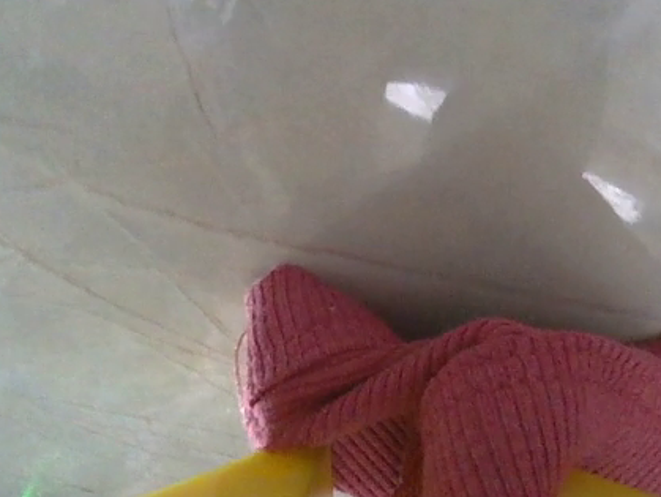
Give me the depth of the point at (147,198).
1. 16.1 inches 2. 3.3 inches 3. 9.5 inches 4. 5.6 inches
2
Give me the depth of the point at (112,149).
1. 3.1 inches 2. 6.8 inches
1
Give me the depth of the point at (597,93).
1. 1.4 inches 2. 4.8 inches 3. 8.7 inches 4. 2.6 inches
4
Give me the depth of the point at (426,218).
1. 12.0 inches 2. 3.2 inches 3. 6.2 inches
2
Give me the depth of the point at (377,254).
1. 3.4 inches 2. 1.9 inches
1
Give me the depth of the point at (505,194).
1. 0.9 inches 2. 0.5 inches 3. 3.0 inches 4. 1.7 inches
3
